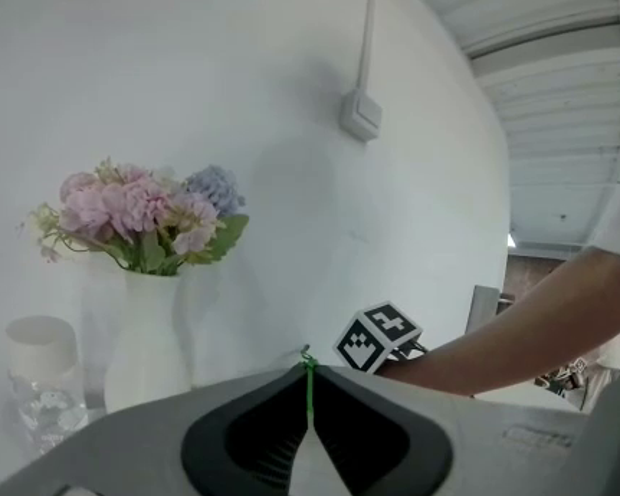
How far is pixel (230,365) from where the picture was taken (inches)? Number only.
13.0
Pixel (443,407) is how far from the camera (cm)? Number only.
6.0
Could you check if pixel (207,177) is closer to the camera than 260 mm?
yes
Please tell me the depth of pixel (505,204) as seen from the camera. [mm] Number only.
1416
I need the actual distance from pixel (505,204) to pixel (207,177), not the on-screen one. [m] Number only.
2.111
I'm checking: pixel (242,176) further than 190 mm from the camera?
yes
